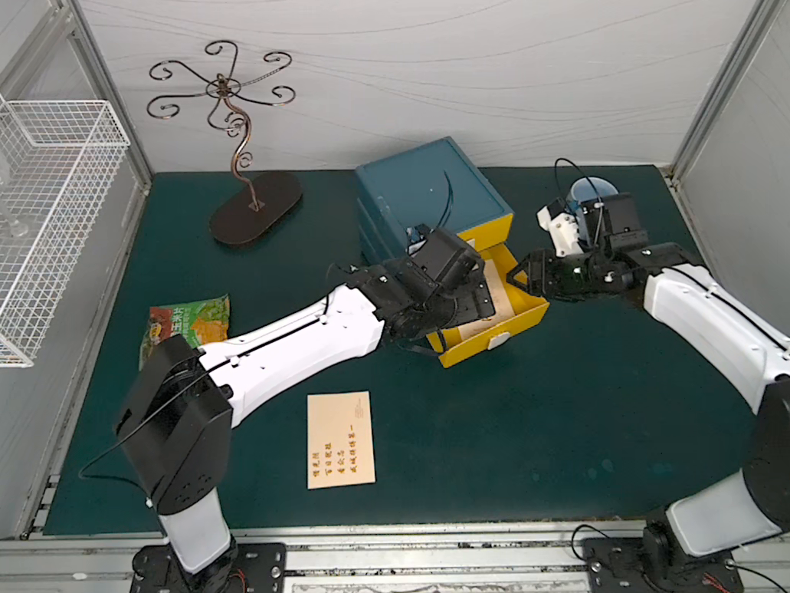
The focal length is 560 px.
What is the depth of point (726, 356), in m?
0.53
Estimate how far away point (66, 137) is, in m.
0.82
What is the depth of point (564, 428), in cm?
88.8
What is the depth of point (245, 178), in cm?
108.0
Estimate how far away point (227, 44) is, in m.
0.99
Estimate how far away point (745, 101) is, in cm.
106.0
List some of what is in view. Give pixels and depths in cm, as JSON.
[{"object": "beige postcard small red text", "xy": [341, 450], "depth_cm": 85.8}, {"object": "brown metal jewelry stand", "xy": [249, 218], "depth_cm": 113.0}, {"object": "white wire basket", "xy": [17, 204], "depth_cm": 68.0}]
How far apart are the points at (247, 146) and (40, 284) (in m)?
0.48
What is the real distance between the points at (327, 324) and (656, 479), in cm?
61.5
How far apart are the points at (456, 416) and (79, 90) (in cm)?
87.4
